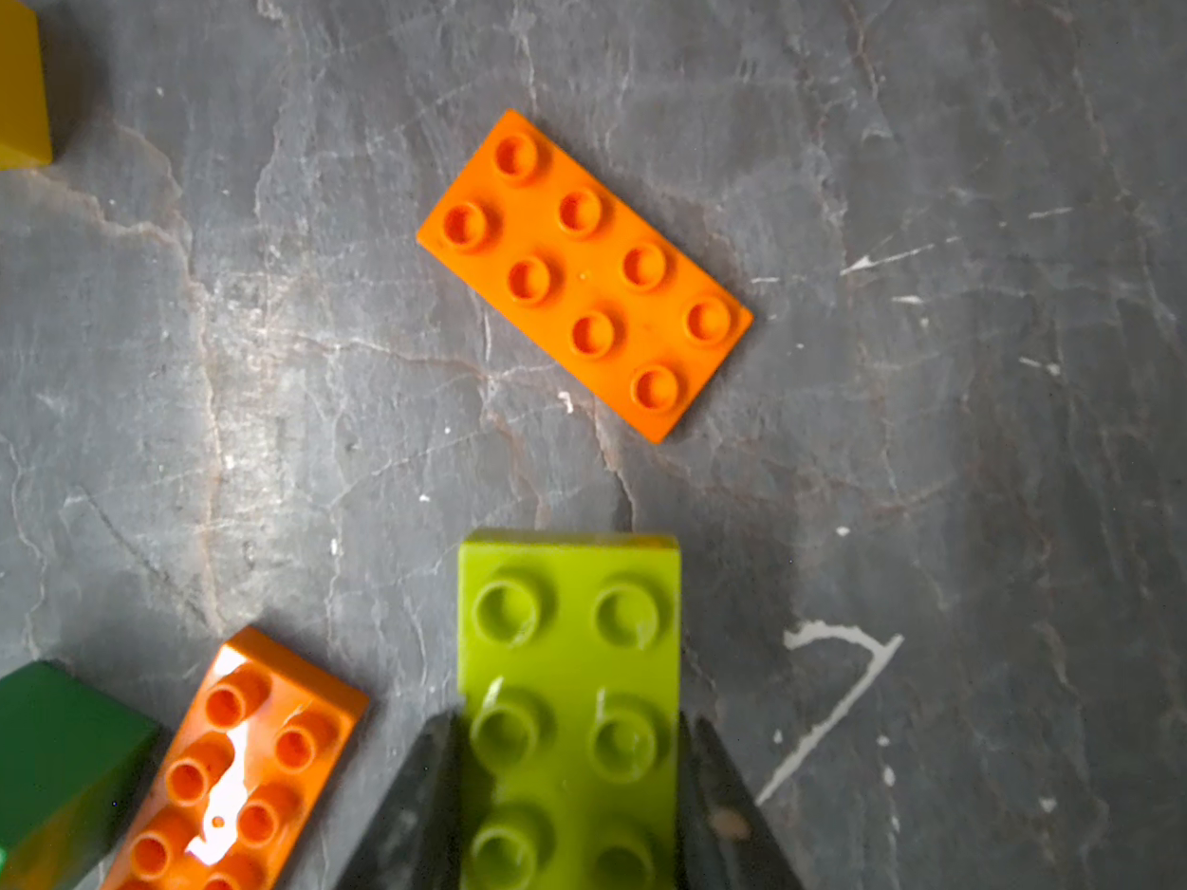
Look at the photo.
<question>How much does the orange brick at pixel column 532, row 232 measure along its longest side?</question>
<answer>Around 0.063 metres.</answer>
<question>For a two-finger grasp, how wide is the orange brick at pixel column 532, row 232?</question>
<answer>Around 0.031 metres.</answer>
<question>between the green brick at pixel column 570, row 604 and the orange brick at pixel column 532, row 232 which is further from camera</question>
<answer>The orange brick.</answer>
